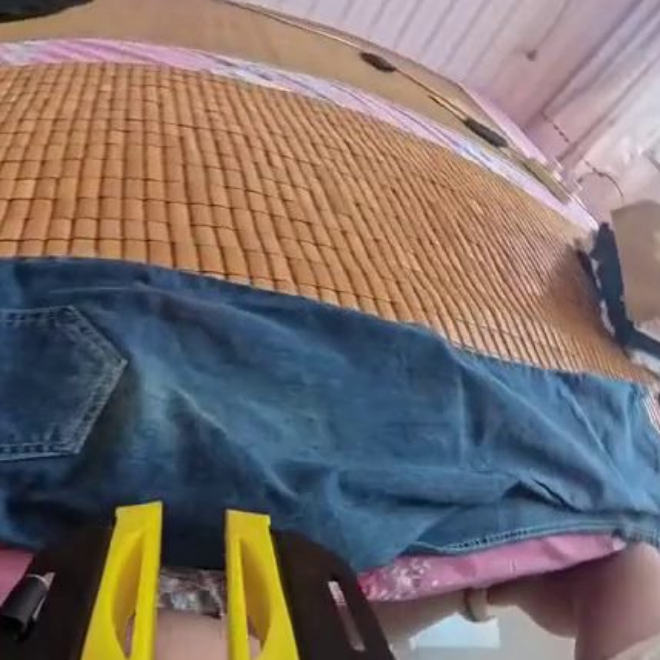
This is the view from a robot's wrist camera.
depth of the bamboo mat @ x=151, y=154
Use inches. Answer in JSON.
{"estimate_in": 27.6}
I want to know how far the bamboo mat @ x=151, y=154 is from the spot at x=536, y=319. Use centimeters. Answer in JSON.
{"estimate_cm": 81.3}
